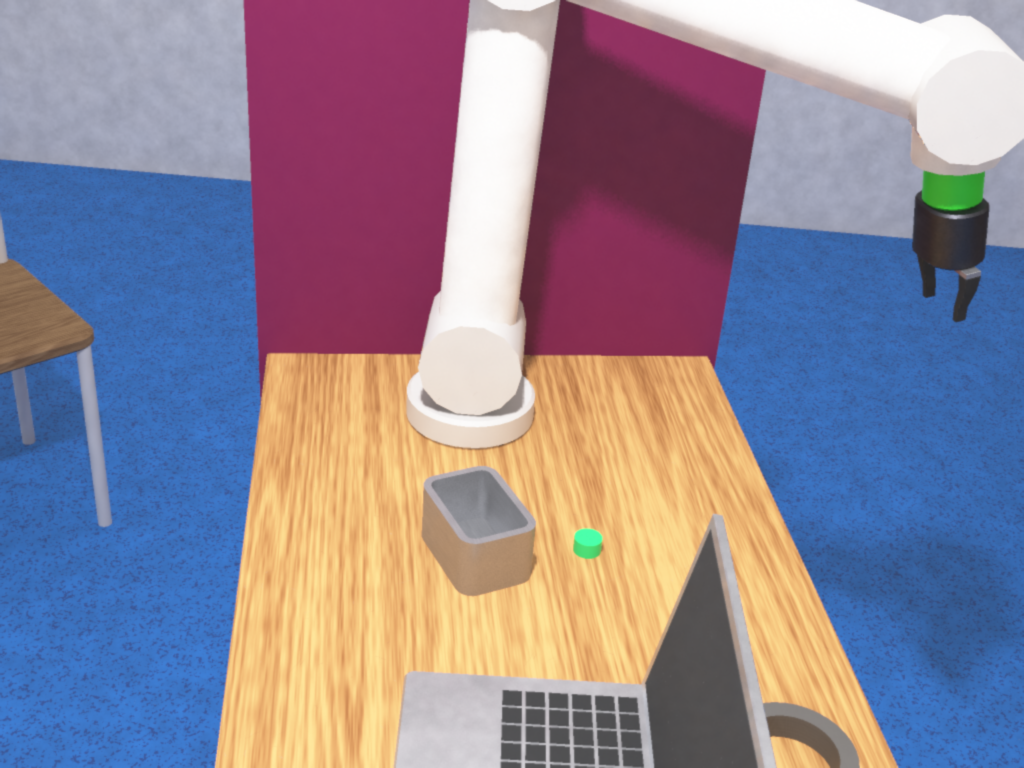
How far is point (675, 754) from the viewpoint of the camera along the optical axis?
36.35 inches

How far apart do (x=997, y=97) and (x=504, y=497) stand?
1.893 feet

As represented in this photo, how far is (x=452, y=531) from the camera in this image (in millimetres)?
1141

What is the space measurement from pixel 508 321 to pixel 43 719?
1.358 m

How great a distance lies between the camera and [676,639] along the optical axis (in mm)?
985

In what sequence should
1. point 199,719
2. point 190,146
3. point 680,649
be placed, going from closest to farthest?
point 680,649 → point 199,719 → point 190,146

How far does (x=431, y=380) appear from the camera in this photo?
1327mm

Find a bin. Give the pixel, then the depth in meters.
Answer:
(478, 518), 1.250 meters

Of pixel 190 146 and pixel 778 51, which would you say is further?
pixel 190 146

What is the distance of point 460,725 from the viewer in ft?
3.290

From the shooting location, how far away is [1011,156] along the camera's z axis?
161.04 inches

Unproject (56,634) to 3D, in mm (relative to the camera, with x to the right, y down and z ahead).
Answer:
(-857, 472, 2381)

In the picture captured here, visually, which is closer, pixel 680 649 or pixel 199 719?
pixel 680 649

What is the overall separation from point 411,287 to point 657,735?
0.670 m

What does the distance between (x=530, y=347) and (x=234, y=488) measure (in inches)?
57.13

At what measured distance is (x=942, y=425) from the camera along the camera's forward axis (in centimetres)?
323.8

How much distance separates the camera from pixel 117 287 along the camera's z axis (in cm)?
358.1

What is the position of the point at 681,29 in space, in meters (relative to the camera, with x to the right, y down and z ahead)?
(0.154, -0.322, 1.150)
